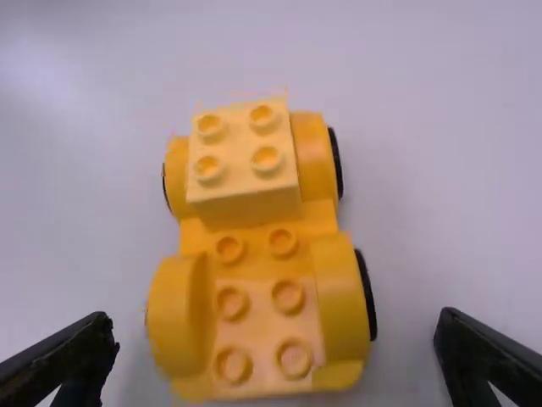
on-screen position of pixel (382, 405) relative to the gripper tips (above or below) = below
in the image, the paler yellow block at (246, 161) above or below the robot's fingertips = above
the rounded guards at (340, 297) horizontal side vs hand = right
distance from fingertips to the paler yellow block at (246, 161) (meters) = 0.05
